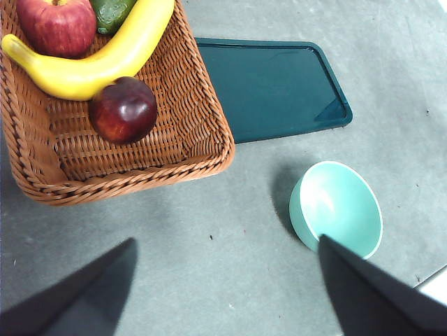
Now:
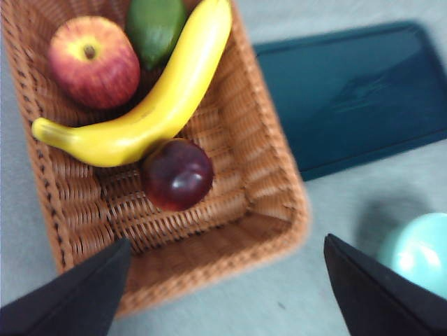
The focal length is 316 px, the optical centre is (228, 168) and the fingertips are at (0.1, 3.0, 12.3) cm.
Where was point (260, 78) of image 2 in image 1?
[197, 48]
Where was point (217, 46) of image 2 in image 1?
[163, 17]
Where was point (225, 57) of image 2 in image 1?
[168, 33]
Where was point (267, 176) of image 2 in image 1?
[202, 122]
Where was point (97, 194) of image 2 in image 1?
[46, 125]
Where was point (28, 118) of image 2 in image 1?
out of view
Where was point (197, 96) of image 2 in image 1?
[147, 51]
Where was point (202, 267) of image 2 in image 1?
[147, 174]
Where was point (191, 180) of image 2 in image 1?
[139, 106]
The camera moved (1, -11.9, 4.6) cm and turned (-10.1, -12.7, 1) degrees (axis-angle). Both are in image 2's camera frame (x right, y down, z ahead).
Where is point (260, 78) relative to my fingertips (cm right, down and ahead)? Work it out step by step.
Same point in image 1: (197, 48)
Lens distortion: small
With the camera's turn undone = (197, 48) rotated by (10.1, 12.7, -1) degrees = (265, -22)
Parallax in y = -22 − 78 = -100 px
Pixels from centre = -22 − 168 = -190 px
Depth = (focal length × move down − pixels from centre × move ahead) ÷ parallax = (316 × (-11.9) − (-190) × 4.6) ÷ (-100) = (-3760.4 − (-874)) ÷ (-100) = -2886.4 ÷ (-100) = 28.9 cm
Right of the camera = (x − centre x) × depth ÷ focal length = (260 − 228) × 28.9 ÷ 316 = 2.9 cm
Down from the camera = (y − centre y) × depth ÷ focal length = (78 − 168) × 28.9 ÷ 316 = -8.2 cm
From the fingertips = (right, down, depth) − fingertips = (2.9, -8.2, 28.9) − (0.1, 3.0, 12.3) = (2.8, -11.2, 16.6) cm
Between the fingers? no
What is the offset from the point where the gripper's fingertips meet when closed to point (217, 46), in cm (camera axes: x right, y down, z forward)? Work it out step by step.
Same point in image 1: (163, 17)
Lens distortion: small
With the camera's turn undone = (163, 17) rotated by (10.1, 12.7, -1) degrees = (228, -53)
Parallax in y = -53 − 46 = -99 px
Pixels from centre = -53 − 168 = -221 px
Depth = (focal length × move down − pixels from centre × move ahead) ÷ parallax = (316 × (-11.9) − (-221) × 4.6) ÷ (-99) = (-3760.4 − (-1016.6)) ÷ (-99) = -2743.8 ÷ (-99) = 27.7 cm
Right of the camera = (x − centre x) × depth ÷ focal length = (217 − 228) × 27.7 ÷ 316 = -1.0 cm
Down from the camera = (y − centre y) × depth ÷ focal length = (46 − 168) × 27.7 ÷ 316 = -10.7 cm
From the fingertips = (right, down, depth) − fingertips = (-1.0, -10.7, 27.7) − (0.1, 3.0, 12.3) = (-1.1, -13.7, 15.4) cm
Between the fingers? no
